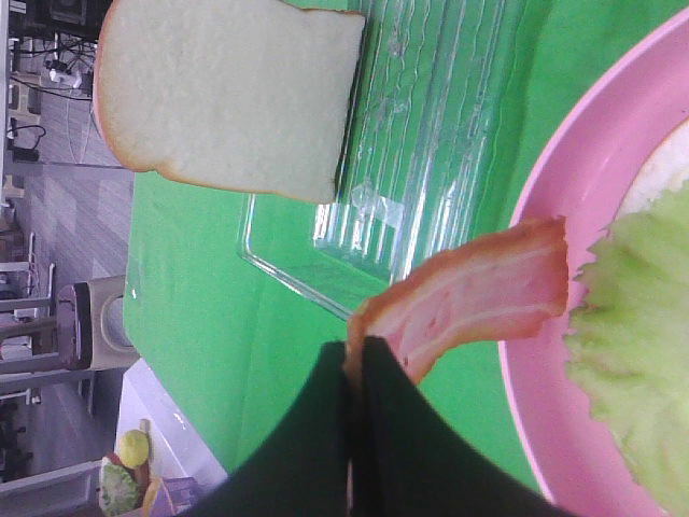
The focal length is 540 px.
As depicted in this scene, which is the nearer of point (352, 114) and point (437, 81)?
point (437, 81)

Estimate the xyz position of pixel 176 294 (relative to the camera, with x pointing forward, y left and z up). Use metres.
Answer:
(0.512, 0.159, -0.053)

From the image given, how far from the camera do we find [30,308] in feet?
11.513

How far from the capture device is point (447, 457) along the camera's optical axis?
7.3cm

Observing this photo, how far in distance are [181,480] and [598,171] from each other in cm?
94.8

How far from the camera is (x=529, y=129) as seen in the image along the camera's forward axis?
0.227 metres

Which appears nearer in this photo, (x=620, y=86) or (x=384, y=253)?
(x=620, y=86)

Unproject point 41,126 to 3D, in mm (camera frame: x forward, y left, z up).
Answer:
(3657, 2033, 752)

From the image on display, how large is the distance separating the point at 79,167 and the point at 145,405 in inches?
47.19

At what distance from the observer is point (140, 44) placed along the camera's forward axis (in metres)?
0.243

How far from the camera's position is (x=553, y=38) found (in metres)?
0.219

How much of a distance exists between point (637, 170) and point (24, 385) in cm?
337.2

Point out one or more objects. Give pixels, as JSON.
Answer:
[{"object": "bacon strip", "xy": [474, 296]}]

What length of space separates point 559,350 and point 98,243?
301.6 centimetres

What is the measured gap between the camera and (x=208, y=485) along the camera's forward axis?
95.5cm

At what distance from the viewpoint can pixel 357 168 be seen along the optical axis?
309mm

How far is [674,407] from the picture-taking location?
16.3 centimetres

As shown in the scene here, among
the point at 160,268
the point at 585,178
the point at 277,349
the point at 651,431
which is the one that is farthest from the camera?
the point at 160,268
